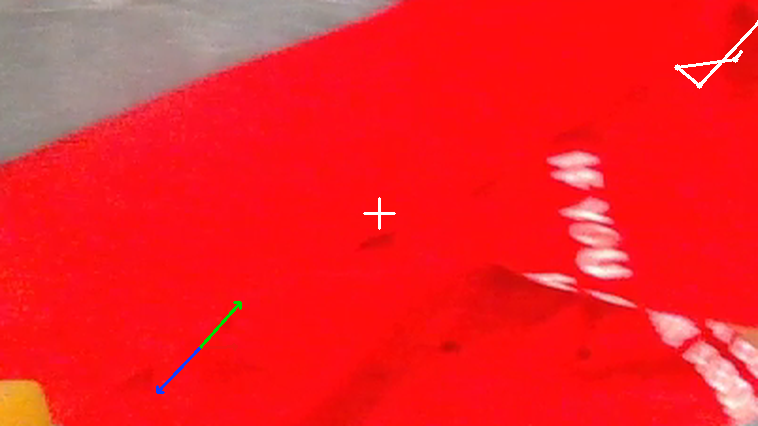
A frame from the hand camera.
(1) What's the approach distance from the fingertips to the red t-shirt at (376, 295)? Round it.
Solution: 8 cm.
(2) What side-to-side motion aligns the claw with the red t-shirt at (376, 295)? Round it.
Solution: Left 1 cm.
